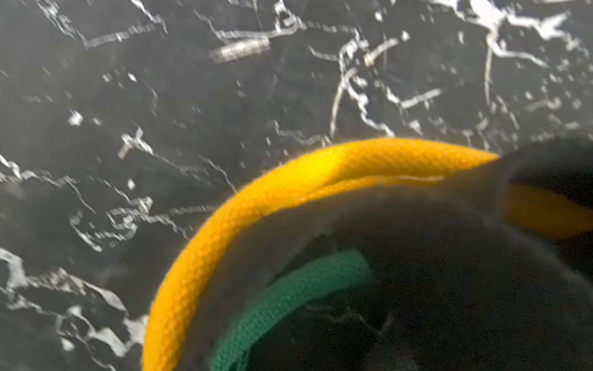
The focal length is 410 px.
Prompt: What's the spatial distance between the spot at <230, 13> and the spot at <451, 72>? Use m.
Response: 0.10 metres

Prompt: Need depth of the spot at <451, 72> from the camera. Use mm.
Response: 206 millimetres

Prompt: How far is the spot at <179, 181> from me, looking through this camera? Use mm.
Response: 180 millimetres

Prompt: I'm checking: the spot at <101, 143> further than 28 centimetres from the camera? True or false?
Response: False

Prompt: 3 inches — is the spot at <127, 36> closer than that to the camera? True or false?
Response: False

